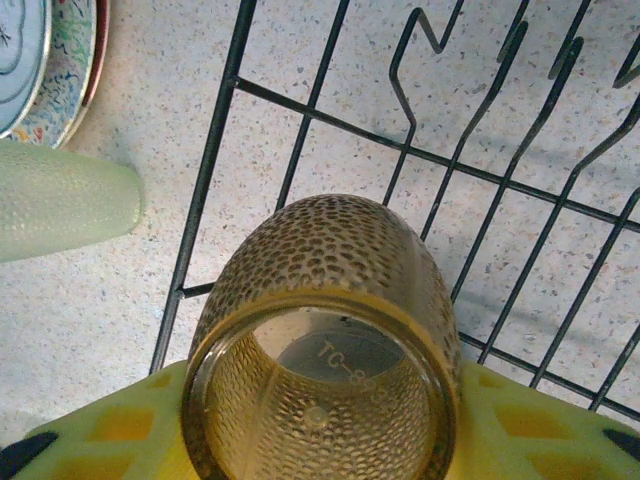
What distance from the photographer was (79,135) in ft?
1.102

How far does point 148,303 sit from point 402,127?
0.244 metres

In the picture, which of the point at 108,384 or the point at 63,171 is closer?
the point at 63,171

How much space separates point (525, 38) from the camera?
19.5 cm

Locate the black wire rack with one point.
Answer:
(204, 172)

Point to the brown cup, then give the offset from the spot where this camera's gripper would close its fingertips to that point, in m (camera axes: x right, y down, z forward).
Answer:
(330,300), offset (0.000, -0.025, -0.026)

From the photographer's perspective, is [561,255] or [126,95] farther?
[126,95]

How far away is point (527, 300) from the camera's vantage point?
8.17 inches

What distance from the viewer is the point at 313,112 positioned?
0.574ft

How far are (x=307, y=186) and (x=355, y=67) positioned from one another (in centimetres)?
7.7

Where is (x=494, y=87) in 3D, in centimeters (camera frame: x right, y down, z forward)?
(8.9, -8.0, 19.9)

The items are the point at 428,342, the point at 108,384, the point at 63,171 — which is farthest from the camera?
the point at 108,384

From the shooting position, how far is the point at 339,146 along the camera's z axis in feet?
0.792

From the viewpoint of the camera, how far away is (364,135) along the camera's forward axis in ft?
0.724

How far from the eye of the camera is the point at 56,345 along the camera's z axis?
382 millimetres

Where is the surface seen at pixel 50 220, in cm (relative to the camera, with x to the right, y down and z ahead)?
(-16.9, -1.5, 24.2)

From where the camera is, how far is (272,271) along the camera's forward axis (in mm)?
75

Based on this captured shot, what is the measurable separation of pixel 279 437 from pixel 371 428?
2.3 centimetres

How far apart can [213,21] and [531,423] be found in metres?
0.296

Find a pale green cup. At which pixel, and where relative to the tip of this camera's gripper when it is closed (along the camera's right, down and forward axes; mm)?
(60,200), offset (-167, -62, 153)
